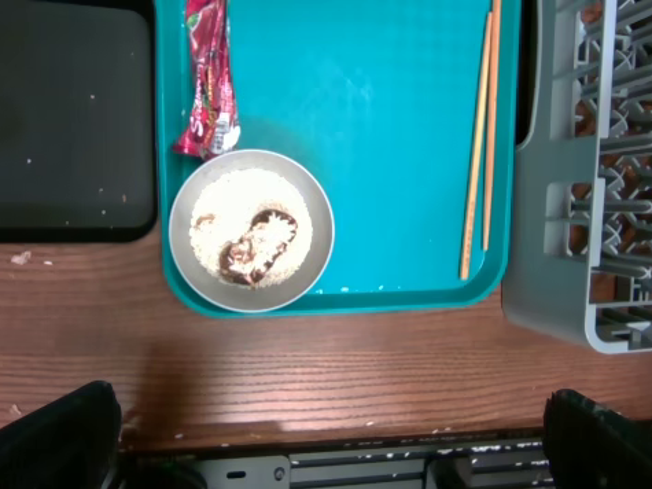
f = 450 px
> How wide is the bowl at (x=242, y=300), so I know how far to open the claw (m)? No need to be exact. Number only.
0.12
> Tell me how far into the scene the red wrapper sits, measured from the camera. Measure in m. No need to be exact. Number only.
0.32
